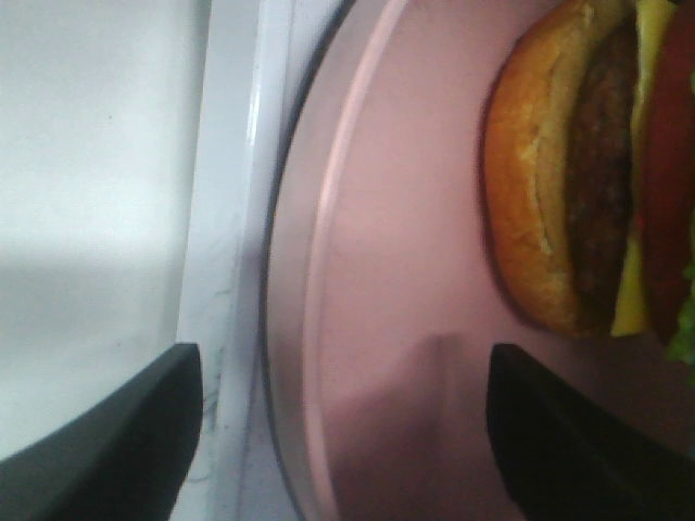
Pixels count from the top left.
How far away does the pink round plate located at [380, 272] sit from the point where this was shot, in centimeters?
13.7 cm
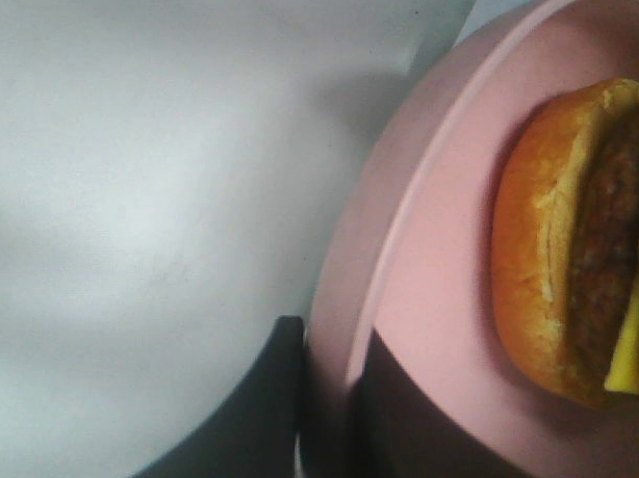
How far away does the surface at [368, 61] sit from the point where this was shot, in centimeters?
21.6 cm
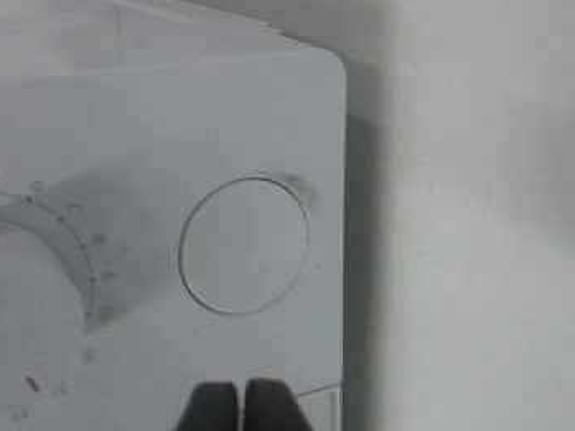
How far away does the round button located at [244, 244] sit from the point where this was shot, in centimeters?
20.1 cm
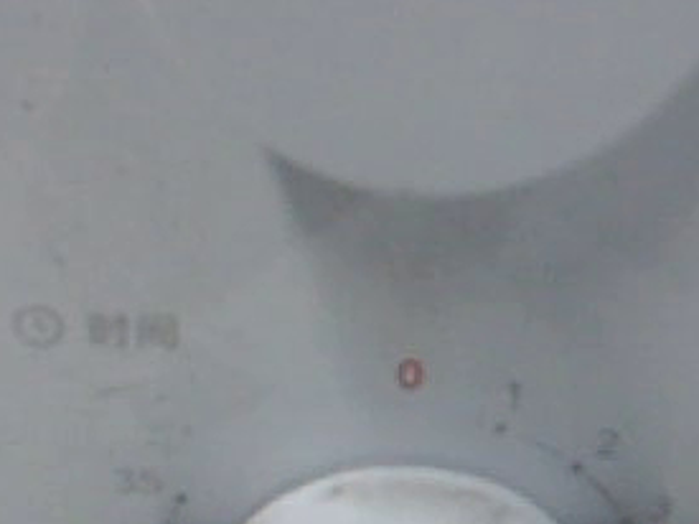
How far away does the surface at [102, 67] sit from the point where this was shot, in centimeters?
9.8 cm
